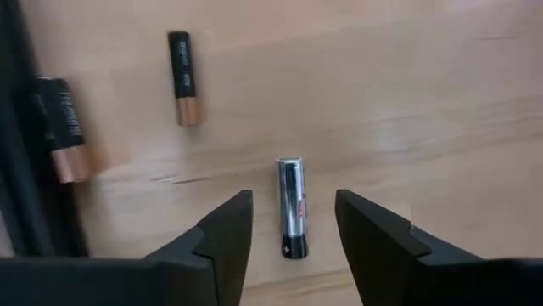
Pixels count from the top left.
Give the straight-line distance between the silvery battery @ <290, 208> and the tool tip.
[a] 2.4 cm [b] 4.7 cm [c] 1.2 cm [d] 0.6 cm
a
